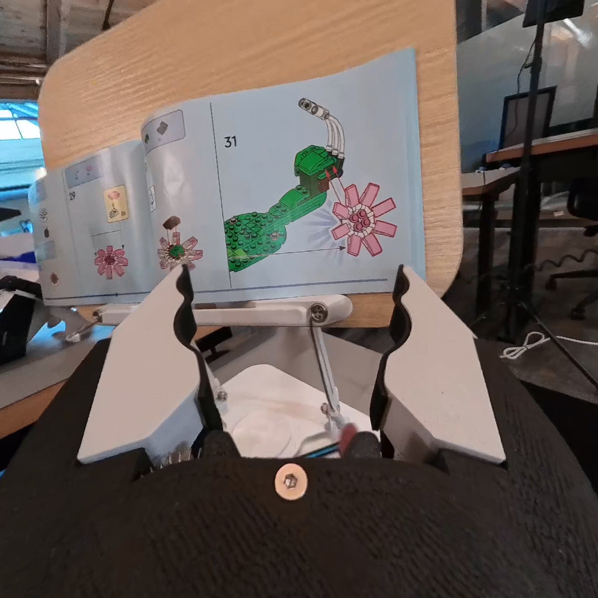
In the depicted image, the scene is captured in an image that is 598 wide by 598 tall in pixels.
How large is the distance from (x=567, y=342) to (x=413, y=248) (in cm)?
169.1

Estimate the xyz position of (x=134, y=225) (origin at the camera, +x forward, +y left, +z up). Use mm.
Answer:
(222, 133, 60)

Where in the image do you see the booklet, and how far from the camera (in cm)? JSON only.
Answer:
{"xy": [307, 183], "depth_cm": 16.4}

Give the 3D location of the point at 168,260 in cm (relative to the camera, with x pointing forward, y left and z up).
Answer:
(19.5, 9.2, 2.8)

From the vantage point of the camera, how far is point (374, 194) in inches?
6.20

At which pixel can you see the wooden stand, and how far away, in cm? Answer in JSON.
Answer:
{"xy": [248, 41], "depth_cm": 16.8}

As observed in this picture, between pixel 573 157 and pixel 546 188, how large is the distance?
2.394m

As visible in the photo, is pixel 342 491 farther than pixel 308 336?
No

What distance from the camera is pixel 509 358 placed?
1.316 m

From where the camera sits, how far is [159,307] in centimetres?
9.8

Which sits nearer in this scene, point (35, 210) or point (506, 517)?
point (506, 517)

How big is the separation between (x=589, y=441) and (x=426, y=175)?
0.211 meters

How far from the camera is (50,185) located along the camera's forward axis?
0.845ft

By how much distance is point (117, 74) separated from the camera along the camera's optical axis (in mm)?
207

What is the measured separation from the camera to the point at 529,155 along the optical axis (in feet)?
3.180

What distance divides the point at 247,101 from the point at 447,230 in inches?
5.40

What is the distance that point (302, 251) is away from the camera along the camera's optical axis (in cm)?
17.1

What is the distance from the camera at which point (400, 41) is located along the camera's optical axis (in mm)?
143
